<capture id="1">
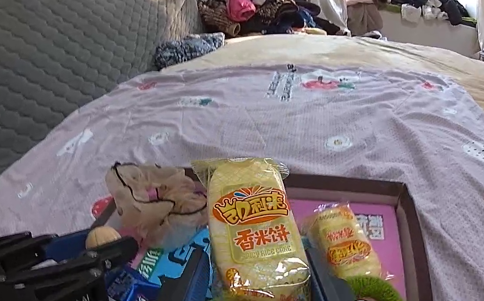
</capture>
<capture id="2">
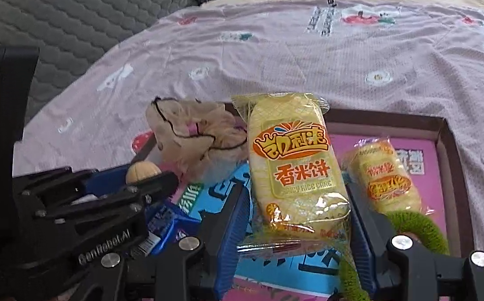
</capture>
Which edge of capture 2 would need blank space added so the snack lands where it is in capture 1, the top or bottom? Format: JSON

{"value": "top"}

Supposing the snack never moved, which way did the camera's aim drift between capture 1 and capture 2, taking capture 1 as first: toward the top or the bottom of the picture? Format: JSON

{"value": "the bottom"}

